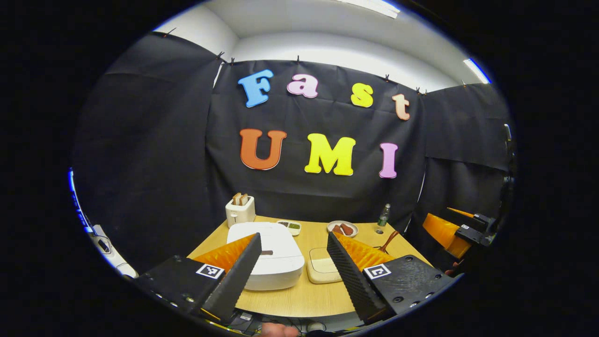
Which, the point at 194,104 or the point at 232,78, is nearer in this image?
the point at 194,104

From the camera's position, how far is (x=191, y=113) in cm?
70.8

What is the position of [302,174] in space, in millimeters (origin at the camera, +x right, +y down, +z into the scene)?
(25, 34, 1013)

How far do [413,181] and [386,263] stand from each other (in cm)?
114.5

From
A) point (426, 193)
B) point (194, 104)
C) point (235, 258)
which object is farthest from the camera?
point (426, 193)

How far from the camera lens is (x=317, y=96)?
36.24 inches

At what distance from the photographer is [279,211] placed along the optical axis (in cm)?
101.9

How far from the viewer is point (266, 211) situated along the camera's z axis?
3.340 feet

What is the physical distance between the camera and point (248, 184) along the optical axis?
1.007m

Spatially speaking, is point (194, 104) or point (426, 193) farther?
point (426, 193)

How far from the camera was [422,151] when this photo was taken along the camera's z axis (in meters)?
0.842

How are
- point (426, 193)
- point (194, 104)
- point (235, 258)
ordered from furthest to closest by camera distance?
1. point (426, 193)
2. point (194, 104)
3. point (235, 258)

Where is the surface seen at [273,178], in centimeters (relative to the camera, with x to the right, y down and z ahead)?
(-17.1, 6.3, 101.5)

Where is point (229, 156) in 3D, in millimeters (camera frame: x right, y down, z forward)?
(-490, -111, 965)

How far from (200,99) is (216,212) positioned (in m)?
0.967

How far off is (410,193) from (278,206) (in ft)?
3.275

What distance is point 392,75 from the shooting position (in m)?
0.806

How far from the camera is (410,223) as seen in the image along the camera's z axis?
884 millimetres

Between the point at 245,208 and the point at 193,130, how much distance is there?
26.15 inches

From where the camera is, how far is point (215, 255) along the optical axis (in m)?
0.085

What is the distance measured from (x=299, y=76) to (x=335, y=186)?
94.4 cm

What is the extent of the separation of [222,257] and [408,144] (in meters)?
1.210
